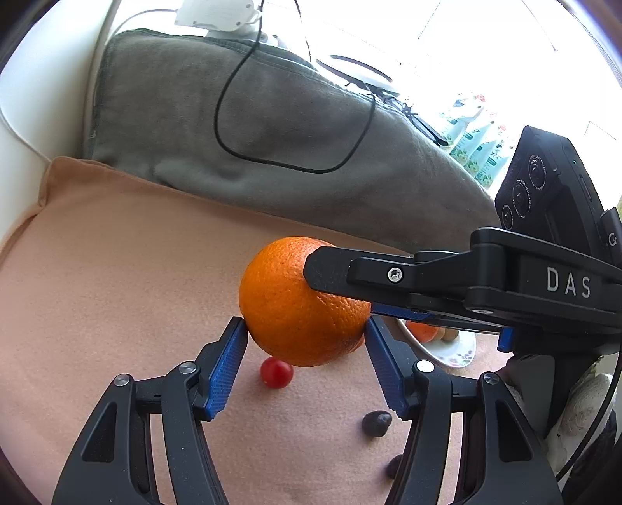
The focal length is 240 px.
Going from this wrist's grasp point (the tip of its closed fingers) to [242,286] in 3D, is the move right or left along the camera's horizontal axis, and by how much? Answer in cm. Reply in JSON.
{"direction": "left", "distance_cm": 3.1}

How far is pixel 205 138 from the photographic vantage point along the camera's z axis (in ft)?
0.73

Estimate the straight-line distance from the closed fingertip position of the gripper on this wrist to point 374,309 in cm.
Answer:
4.4

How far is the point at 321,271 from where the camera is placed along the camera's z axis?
94 mm

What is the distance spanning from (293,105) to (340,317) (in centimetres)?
20.9

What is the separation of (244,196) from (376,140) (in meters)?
0.17

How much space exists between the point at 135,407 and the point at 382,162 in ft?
0.99

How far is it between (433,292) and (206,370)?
0.08 meters

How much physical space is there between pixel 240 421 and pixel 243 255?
163 mm

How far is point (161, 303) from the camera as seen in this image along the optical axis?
16.5 centimetres

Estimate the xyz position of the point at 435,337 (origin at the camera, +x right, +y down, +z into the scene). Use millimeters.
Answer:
(161, 99, 257)

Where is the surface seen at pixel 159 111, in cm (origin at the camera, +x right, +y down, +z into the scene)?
(-16.6, -16.5, 19.2)

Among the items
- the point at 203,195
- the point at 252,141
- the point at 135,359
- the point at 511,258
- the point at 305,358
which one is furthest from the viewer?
the point at 203,195

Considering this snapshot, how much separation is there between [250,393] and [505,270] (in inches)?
6.66

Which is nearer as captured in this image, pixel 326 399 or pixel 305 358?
pixel 305 358

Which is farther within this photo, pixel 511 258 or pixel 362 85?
pixel 362 85

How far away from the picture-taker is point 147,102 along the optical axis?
18.0 centimetres

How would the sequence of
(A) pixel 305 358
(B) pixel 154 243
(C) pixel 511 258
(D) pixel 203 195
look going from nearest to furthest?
(C) pixel 511 258 < (A) pixel 305 358 < (B) pixel 154 243 < (D) pixel 203 195

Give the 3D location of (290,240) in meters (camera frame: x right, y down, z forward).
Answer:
(-0.008, -0.009, 0.121)

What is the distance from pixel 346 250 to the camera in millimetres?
91

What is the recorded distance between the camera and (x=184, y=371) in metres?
0.07

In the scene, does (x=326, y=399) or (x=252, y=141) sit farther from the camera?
(x=252, y=141)

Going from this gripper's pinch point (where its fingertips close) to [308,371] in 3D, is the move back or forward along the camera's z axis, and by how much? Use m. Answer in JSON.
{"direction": "forward", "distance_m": 0.053}

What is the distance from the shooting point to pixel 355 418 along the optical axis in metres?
0.16

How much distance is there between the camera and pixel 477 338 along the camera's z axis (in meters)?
0.33

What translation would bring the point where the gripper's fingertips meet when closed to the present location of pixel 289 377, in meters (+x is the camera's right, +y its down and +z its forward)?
(-0.012, 0.052, 0.029)

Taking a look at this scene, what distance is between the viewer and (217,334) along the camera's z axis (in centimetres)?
17.2
